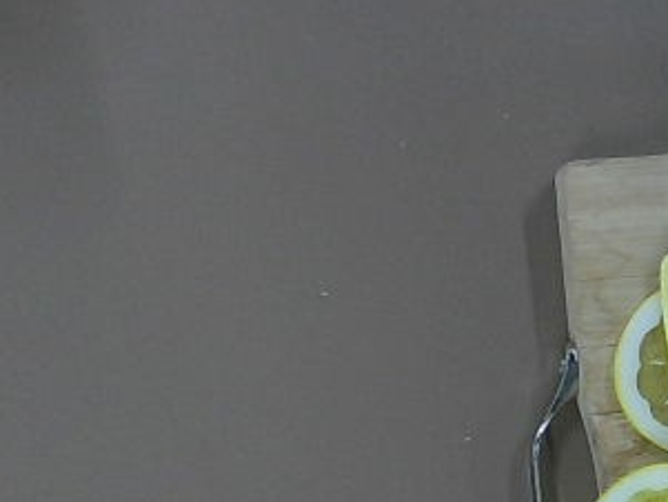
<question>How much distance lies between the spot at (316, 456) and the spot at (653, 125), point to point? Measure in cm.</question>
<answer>Roughly 16.4 cm.</answer>
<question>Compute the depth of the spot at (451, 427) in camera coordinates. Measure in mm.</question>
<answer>Roughly 347 mm.</answer>
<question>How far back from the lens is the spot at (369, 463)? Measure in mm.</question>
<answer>Roughly 346 mm.</answer>
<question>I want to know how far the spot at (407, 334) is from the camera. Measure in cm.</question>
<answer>Roughly 35.1 cm.</answer>
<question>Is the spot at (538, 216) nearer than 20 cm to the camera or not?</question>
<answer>No.</answer>
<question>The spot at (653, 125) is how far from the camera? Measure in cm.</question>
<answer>Roughly 35.8 cm.</answer>
